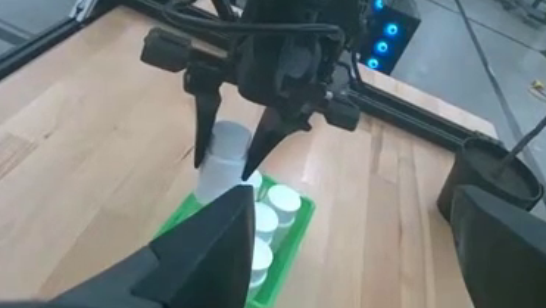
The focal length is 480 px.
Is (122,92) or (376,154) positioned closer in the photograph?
(122,92)

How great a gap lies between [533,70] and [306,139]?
4.648 m

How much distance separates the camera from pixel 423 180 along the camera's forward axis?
0.745 meters

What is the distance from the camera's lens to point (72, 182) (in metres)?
0.496

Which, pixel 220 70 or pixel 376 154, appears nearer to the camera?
pixel 220 70

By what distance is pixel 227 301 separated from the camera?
0.285ft

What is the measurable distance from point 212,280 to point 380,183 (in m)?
0.641

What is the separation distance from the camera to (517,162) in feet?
2.221

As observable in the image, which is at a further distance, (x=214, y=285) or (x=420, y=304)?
(x=420, y=304)

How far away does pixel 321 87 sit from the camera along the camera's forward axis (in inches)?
13.71

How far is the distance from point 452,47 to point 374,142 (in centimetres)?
382.9

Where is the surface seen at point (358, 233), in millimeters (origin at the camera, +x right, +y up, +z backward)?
(107, -99, -594)

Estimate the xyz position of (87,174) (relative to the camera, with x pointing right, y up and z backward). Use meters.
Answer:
(-0.193, -0.021, -0.510)

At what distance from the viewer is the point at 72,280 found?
41.7 centimetres

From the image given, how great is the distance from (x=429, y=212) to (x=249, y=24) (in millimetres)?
454

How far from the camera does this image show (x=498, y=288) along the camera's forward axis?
8.2cm

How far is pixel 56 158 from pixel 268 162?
0.255 meters

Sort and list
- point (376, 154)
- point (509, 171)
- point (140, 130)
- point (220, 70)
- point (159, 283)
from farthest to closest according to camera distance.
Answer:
1. point (376, 154)
2. point (509, 171)
3. point (140, 130)
4. point (220, 70)
5. point (159, 283)

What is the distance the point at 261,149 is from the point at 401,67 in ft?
10.361

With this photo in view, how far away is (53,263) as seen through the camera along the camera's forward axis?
0.422 m

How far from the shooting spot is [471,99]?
3.396 m

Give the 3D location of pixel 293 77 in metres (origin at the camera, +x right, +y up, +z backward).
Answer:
(0.015, 0.054, -0.334)

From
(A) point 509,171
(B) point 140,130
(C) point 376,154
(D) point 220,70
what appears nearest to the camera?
(D) point 220,70
